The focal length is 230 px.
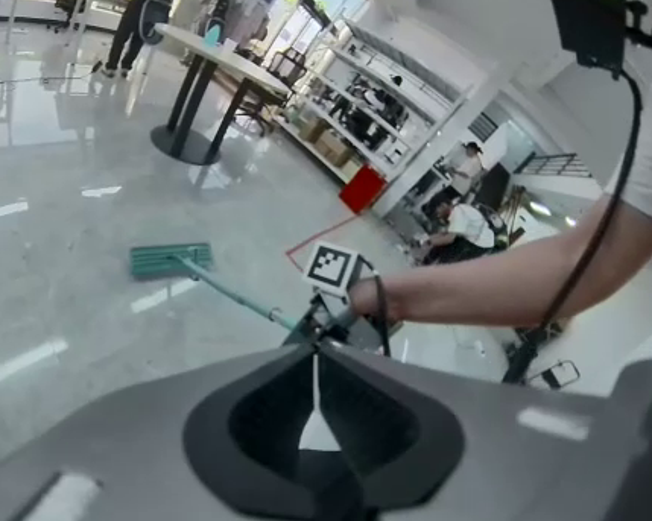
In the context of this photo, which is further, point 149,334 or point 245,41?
point 245,41

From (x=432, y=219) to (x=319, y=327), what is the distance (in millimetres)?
3100

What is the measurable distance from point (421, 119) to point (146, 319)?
303.7cm

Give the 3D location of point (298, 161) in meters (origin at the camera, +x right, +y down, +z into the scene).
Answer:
(-0.300, -1.113, 2.412)

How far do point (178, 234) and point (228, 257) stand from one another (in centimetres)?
25.8

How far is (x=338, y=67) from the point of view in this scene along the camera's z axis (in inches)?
100.33

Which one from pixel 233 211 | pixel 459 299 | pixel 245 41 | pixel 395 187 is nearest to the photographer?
pixel 459 299

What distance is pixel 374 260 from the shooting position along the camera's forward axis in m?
1.979

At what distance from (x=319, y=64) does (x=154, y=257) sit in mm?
3346

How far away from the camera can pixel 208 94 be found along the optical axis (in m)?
2.246

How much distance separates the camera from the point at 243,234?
119.2 centimetres

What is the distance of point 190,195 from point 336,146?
1.859 metres

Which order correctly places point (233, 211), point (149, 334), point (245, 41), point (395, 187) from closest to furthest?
point (149, 334) → point (233, 211) → point (395, 187) → point (245, 41)

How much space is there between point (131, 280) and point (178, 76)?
302.7 cm

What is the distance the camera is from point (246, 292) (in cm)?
98.8

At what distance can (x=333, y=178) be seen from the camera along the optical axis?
2.758 metres

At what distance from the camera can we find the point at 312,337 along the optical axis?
12.05 inches

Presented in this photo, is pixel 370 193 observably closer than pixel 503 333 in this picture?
Yes

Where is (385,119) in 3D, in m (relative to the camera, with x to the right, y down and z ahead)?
(0.684, -1.566, 2.256)

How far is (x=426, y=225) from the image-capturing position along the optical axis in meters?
2.908

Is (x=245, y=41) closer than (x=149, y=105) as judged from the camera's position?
No

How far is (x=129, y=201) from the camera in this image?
82.4 centimetres

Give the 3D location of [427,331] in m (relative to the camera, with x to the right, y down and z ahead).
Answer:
(0.823, 0.581, 1.754)
